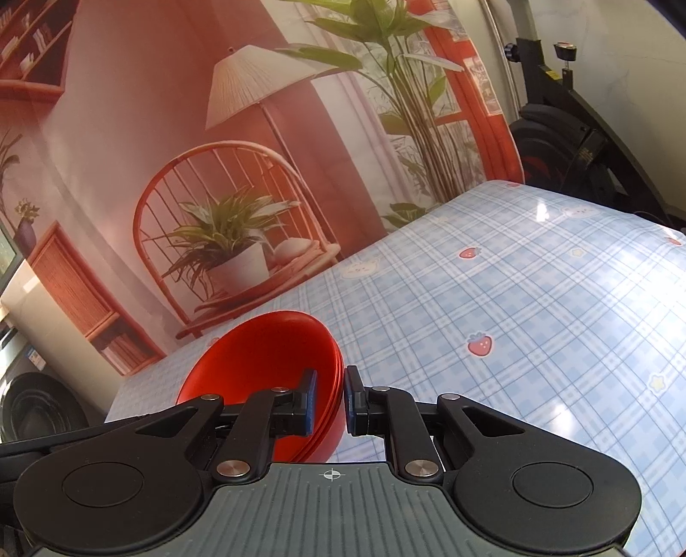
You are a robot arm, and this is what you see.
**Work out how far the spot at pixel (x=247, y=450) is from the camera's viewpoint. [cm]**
The camera depth at the spot at pixel (x=247, y=450) is 6.2 cm.

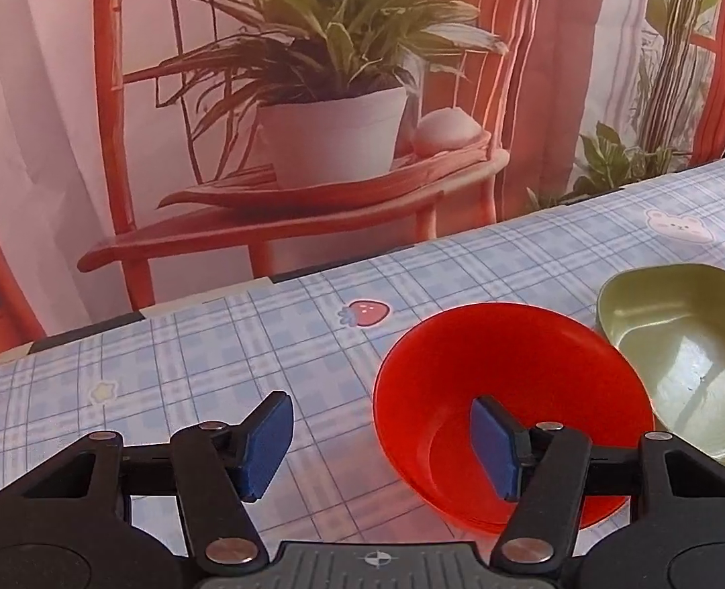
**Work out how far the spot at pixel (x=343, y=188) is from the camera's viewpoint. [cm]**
The camera depth at the spot at pixel (x=343, y=188) is 45.2 cm.

